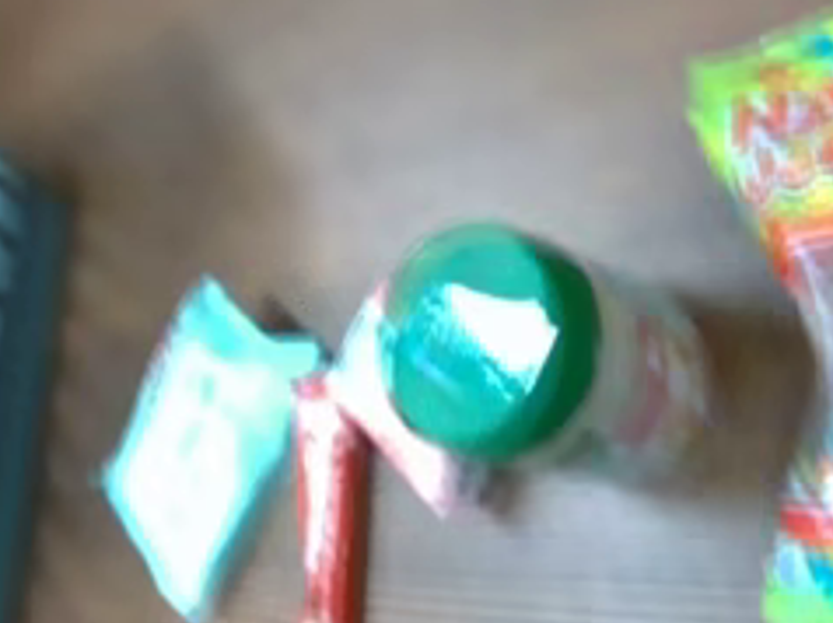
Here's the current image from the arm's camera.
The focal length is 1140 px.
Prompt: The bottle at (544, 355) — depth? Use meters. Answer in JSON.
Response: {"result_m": 0.302}

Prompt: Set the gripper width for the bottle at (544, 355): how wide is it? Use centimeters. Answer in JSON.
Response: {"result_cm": 5.7}

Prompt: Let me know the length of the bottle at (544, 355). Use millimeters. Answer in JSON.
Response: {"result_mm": 97}

